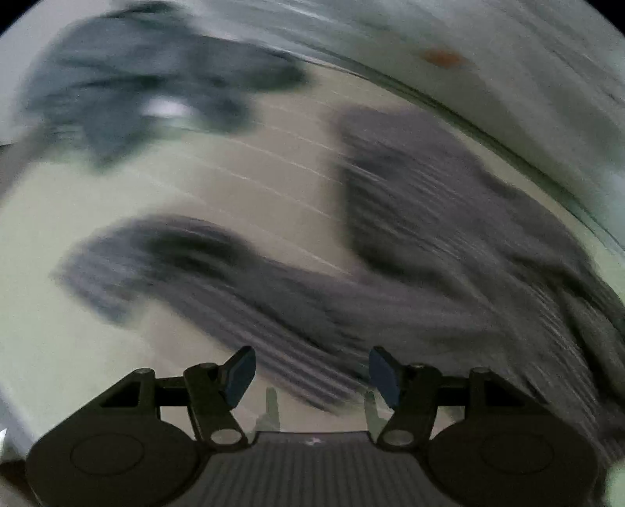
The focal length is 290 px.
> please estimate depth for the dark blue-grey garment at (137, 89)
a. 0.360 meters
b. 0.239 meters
b.
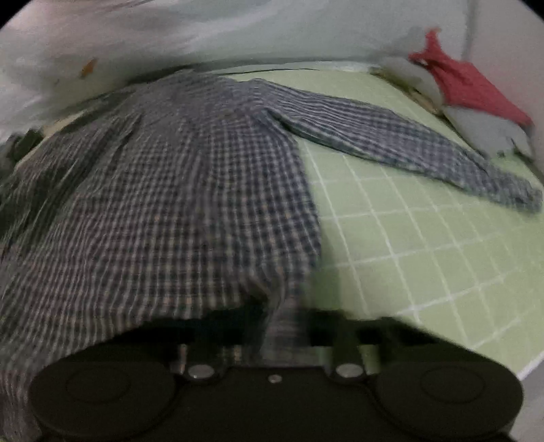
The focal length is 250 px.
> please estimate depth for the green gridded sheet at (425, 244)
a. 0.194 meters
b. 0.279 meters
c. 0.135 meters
a.
